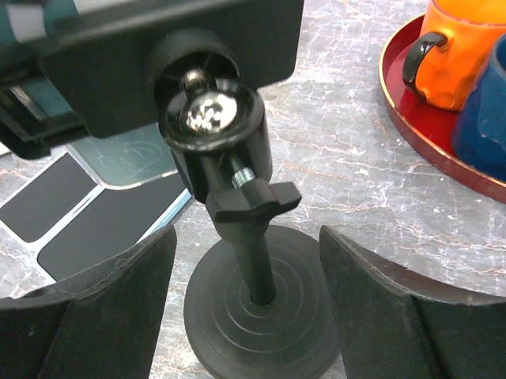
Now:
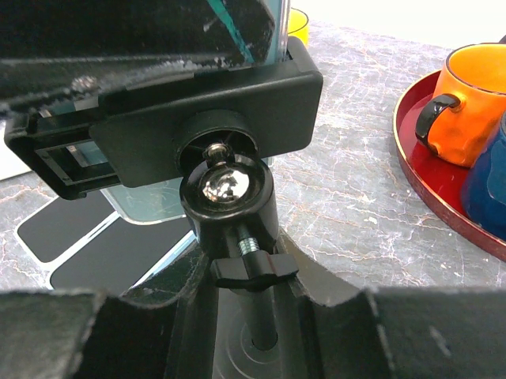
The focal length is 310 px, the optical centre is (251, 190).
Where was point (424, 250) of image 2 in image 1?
[417, 197]
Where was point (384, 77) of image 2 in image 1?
[368, 27]
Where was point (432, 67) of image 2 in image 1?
[416, 12]
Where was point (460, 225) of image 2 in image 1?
[452, 168]
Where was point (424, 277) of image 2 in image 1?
[418, 223]
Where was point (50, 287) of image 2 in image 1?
[39, 267]
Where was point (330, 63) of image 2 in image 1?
[310, 17]
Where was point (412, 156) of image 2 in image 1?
[400, 104]
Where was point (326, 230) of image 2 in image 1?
[317, 185]
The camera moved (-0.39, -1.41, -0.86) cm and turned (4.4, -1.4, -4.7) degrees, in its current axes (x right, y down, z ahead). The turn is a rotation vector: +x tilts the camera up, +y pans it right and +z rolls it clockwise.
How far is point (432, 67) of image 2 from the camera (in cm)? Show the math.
Match in image 1: (416, 12)
Lens distortion: small
Corrected for the turn = (416, 12) rotated by (-4.4, 1.4, 4.7) degrees = (432, 54)
Shift in y = 54 − 67 = -13 px
Pixels from centre = 54 − 190 = -136 px
Depth = (focal length × move down − pixels from centre × move ahead) / shift = (310 × (-1.41) − (-136) × (-0.86)) / (-13) = (-437.1 − 116.96) / (-13) = -554.06 / (-13) = 42.6 cm
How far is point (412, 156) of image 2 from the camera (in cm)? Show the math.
Match in image 1: (400, 104)
Lens distortion: small
Corrected for the turn = (400, 104) rotated by (-4.4, 1.4, 4.7) degrees = (412, 141)
Shift in y = 141 − 156 = -15 px
Pixels from centre = 141 − 190 = -49 px
Depth = (focal length × move down − pixels from centre × move ahead) / shift = (310 × (-1.41) − (-49) × (-0.86)) / (-15) = (-437.1 − 42.14) / (-15) = -479.24 / (-15) = 31.9 cm
